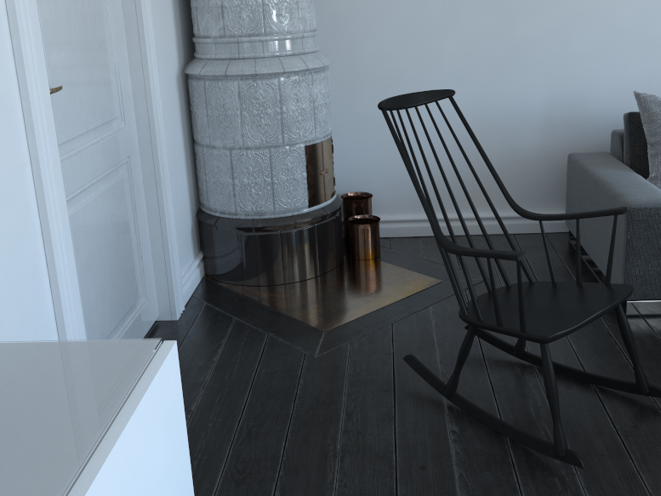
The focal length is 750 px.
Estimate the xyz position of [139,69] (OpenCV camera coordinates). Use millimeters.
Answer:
(-774, -722, 2994)

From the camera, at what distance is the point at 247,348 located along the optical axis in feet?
10.0

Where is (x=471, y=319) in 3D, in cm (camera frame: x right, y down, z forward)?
(45, 22, 239)

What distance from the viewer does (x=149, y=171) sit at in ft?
10.3

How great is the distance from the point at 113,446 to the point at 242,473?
120cm

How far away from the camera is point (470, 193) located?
4.17m

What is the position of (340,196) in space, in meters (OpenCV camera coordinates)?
(0.06, -0.29, 4.23)

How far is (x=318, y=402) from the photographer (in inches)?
104

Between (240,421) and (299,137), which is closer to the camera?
(240,421)

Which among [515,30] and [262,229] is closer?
[262,229]

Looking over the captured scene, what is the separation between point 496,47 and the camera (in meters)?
3.89

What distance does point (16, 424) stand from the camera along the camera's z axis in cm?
952

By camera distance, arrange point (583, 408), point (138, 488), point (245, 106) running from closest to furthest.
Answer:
point (138, 488) → point (583, 408) → point (245, 106)

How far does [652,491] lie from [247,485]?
113cm

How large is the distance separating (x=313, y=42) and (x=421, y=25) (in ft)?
2.22

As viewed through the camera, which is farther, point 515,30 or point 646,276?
point 515,30

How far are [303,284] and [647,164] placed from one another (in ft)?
5.84

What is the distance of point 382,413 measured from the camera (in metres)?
2.55

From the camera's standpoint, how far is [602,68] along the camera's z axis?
12.8 ft

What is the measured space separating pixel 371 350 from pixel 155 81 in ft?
4.62

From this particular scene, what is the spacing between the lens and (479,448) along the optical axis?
2334 millimetres

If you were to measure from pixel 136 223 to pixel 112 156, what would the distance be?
0.36 metres

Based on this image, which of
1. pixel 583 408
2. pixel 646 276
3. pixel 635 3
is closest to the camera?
pixel 583 408
